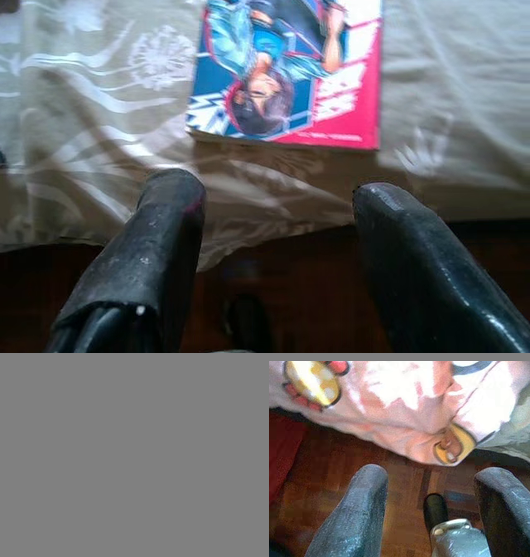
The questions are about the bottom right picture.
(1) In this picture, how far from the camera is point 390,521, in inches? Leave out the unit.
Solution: 26.5
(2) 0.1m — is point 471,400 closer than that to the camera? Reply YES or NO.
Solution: NO.
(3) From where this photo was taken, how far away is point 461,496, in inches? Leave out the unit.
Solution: 25.7
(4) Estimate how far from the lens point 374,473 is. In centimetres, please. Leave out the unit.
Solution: 9.1
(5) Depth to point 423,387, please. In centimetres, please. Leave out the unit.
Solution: 25.2
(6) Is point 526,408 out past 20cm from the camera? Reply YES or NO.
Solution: YES.
